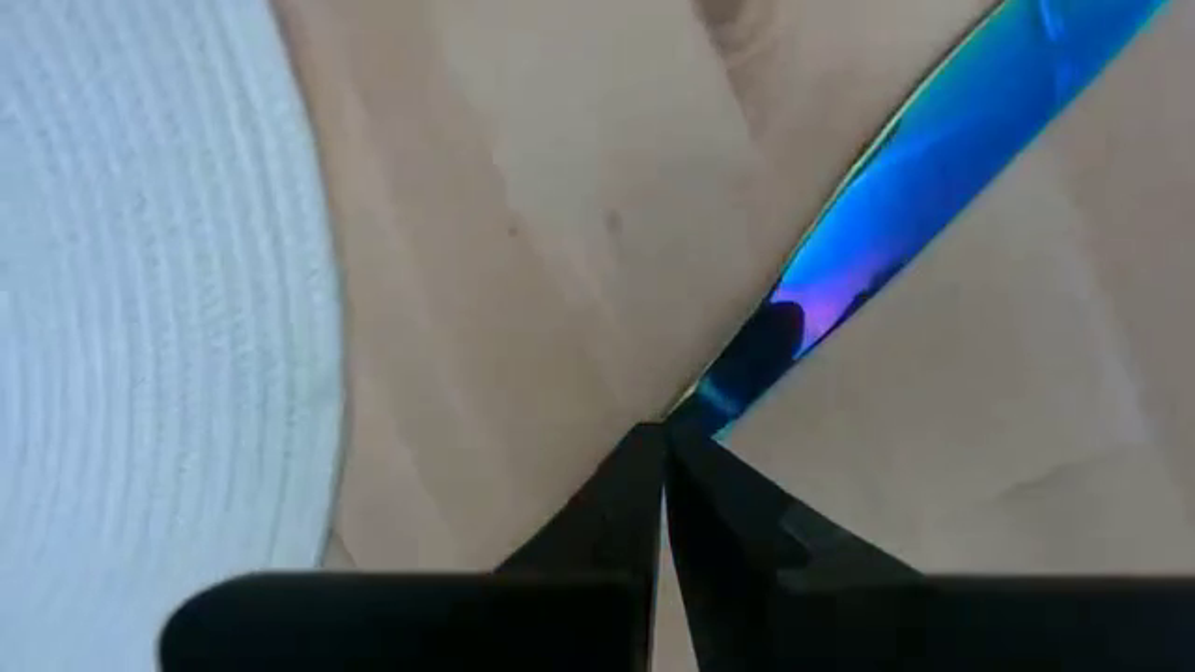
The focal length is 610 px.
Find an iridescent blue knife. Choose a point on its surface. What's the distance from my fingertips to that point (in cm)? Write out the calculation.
Where the fingertips would meet: at (659, 443), depth ~ 10.9 cm
Iridescent blue knife: at (1039, 47), depth ~ 9.9 cm
Ahead = object depth - fingertip depth = 9.9 - 10.9 = -1.0 cm
Right of the fingertips ~ 6.2 cm
Down from the fingertips ~ -6.7 cm
Distance = sqrt(ahead**2 + right**2 + down**2) = sqrt((-1.0)**2 + 6.2**2 + (-6.7)**2) = 9.2 cm
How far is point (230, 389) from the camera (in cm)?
12.6
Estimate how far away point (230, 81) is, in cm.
11.5
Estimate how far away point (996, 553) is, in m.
0.117
